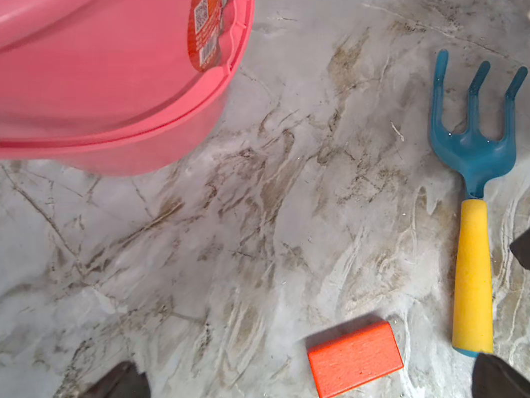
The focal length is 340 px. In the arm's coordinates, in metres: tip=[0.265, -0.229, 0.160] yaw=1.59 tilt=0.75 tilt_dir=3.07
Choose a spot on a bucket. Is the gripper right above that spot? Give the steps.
Bucket: pixel (78, 66)
Going straight down, the gripper lands at: (292, 323)
Error right in the picture ≈ -0.078 m
Error up in the picture ≈ 0.091 m
Picture right, in the arm's axes = (cos(yaw), sin(yaw)) = (cos(1.59), sin(1.59)) = (-0.019, 1.000)
Picture up, in the arm's axes = (-sin(yaw), cos(yaw)) = (-1.000, -0.019)
Move = error right * picture right + error up * picture up = -0.078 * (-0.019, 1.000) + 0.091 * (-1.000, -0.019) = (-0.090, -0.080) m
Target = tip + move = (0.265, -0.229) + (-0.090, -0.080) = (0.175, -0.309) m
Length of the move = sqrt((-0.090)^2 + (-0.080)^2) = 0.120 m
Lined up (within 0.02 m)? 0.120 >= 0.02, so no
